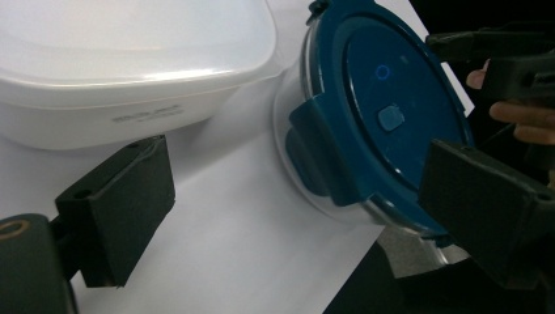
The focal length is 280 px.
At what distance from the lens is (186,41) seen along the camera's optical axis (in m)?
0.098

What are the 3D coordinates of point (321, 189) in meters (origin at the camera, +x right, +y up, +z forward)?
(0.022, -0.016, 0.135)

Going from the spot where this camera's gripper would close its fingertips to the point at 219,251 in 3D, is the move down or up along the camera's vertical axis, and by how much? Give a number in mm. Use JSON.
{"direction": "down", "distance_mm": 43}

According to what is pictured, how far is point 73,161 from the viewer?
0.124 meters

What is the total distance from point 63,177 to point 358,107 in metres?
0.132

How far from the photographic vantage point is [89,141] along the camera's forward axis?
11.5 centimetres

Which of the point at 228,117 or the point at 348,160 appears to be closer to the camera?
the point at 348,160

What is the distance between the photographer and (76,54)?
77mm

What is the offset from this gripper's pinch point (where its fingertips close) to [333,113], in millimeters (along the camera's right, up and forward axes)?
(14, 25, 9)

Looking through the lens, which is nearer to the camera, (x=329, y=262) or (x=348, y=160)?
(x=348, y=160)

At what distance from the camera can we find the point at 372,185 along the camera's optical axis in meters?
0.120

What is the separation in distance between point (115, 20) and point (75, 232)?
64 millimetres

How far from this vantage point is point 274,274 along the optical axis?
15.9 centimetres

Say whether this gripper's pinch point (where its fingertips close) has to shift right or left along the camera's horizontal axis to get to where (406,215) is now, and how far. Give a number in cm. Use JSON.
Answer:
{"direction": "right", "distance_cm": 4.7}

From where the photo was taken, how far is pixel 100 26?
0.083m

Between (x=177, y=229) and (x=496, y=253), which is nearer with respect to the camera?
(x=496, y=253)

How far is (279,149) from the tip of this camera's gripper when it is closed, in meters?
0.077

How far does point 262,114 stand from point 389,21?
0.102 metres

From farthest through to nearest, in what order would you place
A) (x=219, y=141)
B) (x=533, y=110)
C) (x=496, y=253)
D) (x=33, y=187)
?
(x=533, y=110) > (x=219, y=141) > (x=33, y=187) > (x=496, y=253)

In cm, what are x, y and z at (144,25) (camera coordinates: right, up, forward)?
(-4.3, 4.2, 9.1)

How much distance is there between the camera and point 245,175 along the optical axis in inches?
6.60

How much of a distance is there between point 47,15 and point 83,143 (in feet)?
0.172

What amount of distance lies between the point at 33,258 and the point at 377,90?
14.4cm

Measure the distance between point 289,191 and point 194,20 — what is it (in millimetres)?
114

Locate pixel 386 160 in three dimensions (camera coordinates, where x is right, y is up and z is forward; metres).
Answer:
(0.051, -0.002, 0.130)

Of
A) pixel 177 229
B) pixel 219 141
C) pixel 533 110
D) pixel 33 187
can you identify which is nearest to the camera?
pixel 33 187

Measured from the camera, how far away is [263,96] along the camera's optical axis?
0.640 ft
